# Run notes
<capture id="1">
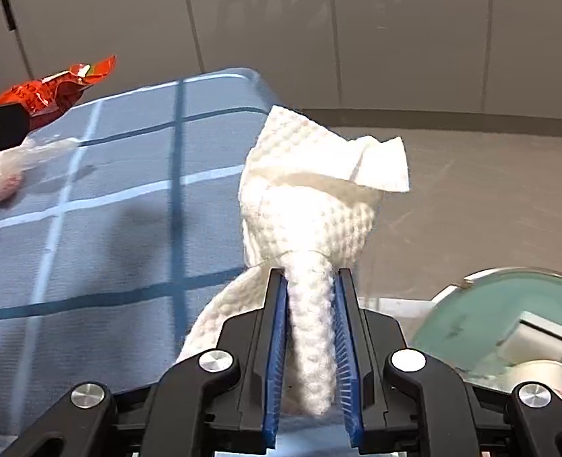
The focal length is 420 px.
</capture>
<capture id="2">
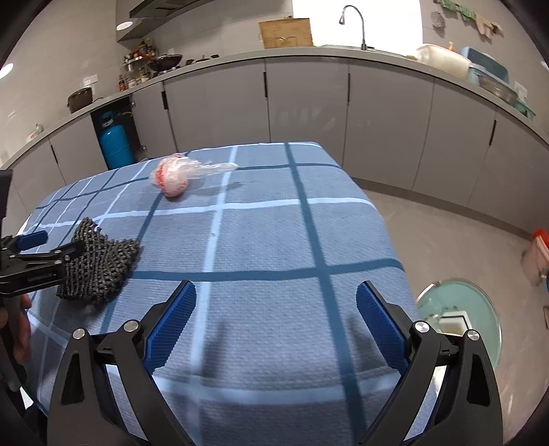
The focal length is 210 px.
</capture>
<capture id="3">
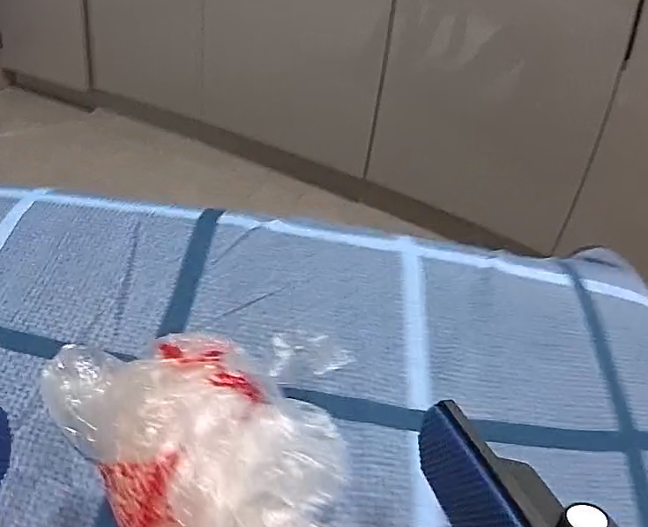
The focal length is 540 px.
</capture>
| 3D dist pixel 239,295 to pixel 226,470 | 11.8cm |
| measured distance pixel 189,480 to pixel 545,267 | 24.2cm |
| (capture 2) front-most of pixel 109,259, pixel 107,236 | pixel 109,259 |
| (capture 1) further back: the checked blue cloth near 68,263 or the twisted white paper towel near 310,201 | the checked blue cloth |
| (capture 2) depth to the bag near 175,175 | 25.4cm |
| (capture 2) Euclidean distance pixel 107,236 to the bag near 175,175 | 13.2cm |
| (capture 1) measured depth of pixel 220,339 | 9.2cm |
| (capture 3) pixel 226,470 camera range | 12.6cm |
